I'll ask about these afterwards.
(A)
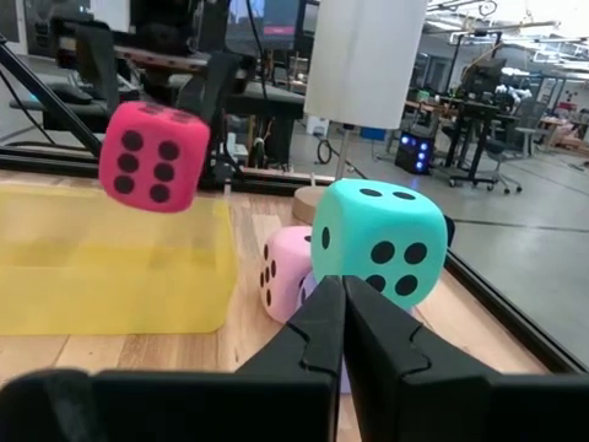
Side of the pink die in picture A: left.
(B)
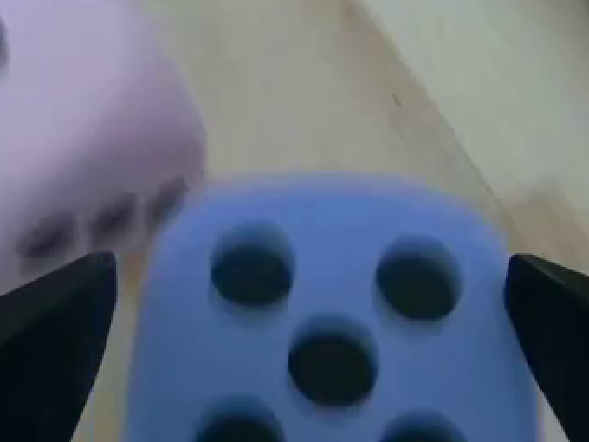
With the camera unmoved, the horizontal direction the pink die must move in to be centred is right.
